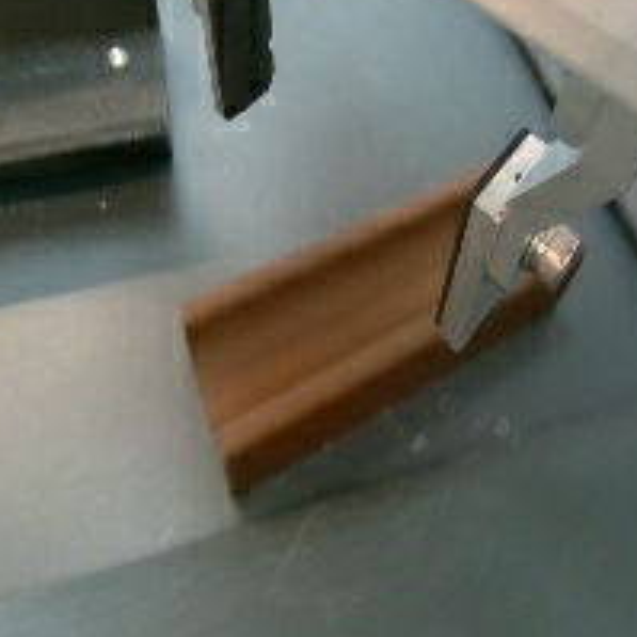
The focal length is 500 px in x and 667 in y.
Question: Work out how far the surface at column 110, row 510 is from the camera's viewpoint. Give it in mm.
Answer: Looking through the camera, the surface at column 110, row 510 is about 172 mm away.

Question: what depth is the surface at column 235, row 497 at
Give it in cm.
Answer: Measured from the camera, the surface at column 235, row 497 is 17.6 cm away.

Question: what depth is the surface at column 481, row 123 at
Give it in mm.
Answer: Along the camera's viewing axis, the surface at column 481, row 123 is 264 mm out.

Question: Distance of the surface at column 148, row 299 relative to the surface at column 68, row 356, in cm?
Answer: Between the surface at column 68, row 356 and the surface at column 148, row 299, the distance is 3.4 cm.

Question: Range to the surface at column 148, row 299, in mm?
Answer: The distance from the camera to the surface at column 148, row 299 is 208 mm.

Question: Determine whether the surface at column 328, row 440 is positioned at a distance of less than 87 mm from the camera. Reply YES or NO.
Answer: NO

